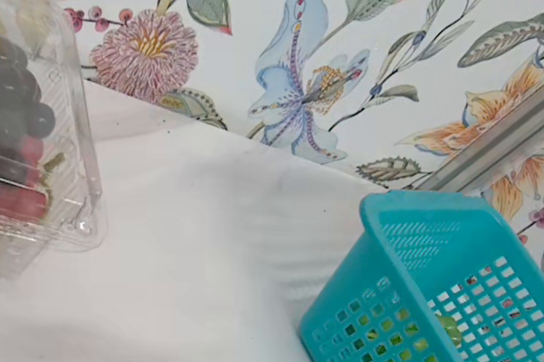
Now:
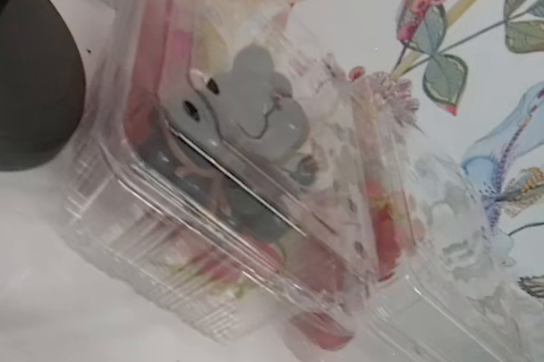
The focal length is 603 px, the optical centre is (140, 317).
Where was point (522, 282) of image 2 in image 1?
[360, 170]
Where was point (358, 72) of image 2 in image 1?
[127, 14]
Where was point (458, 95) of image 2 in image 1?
[226, 16]
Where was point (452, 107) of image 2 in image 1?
[225, 28]
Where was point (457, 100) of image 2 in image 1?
[227, 21]
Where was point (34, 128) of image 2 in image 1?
out of view
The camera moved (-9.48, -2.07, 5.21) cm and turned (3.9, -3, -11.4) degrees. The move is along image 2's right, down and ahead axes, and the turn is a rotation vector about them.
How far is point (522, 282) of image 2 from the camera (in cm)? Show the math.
Match in image 1: (360, 170)
Lens distortion: small, but non-square pixels can throw off triangulation
Depth by eye ≈ 64.4 cm
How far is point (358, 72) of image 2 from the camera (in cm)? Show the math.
Match in image 1: (127, 14)
Lens distortion: small, but non-square pixels can throw off triangulation
Depth by eye ≈ 40.5 cm
